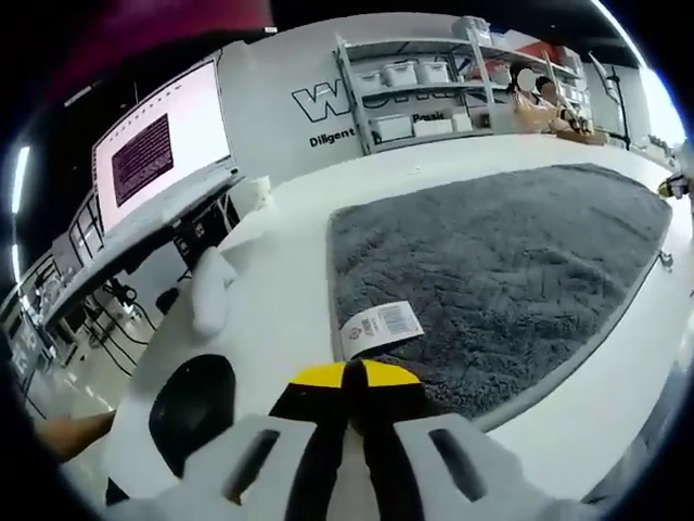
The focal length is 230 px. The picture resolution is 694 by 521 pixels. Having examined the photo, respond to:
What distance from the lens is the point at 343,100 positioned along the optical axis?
7.252ft

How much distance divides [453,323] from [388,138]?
8.019 ft

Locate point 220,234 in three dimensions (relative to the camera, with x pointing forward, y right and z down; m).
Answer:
(2.310, -1.502, -0.290)

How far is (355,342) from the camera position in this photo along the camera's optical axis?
133mm

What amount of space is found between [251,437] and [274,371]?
9.1 cm

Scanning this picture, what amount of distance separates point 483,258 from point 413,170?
0.402 metres

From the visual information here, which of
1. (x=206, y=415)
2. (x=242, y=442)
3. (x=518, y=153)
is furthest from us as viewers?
(x=518, y=153)

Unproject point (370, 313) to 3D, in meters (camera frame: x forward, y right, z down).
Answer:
(0.149, 0.012, 0.035)

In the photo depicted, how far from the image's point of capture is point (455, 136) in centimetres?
216.4

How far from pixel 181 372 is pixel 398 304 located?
164 millimetres

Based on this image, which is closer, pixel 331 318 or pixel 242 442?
pixel 242 442

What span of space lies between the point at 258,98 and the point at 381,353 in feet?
9.710

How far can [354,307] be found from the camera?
16.4cm

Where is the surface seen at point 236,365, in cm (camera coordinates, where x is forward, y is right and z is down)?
(14.6, -8.8, 8.0)

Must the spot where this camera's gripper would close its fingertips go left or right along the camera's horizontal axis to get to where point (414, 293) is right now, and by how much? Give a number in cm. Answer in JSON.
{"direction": "right", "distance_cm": 4.8}

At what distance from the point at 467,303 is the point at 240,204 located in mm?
2943

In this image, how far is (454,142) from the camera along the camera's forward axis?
87.4cm

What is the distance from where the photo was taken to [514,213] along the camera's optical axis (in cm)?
21.5

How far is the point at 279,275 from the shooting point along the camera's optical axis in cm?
24.7

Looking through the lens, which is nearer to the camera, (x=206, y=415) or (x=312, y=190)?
(x=206, y=415)

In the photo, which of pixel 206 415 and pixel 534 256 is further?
pixel 534 256

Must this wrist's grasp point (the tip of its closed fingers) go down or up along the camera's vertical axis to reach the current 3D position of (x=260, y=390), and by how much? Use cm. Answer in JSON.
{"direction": "down", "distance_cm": 3.4}

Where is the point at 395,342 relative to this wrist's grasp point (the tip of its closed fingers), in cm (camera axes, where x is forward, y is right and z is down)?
(0.4, 2.8, -0.2)

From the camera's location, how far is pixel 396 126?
208.4 cm

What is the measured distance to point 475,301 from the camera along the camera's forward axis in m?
0.135

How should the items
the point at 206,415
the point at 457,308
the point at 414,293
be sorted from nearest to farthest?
the point at 206,415 → the point at 457,308 → the point at 414,293

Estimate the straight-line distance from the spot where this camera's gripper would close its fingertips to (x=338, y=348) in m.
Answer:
0.018
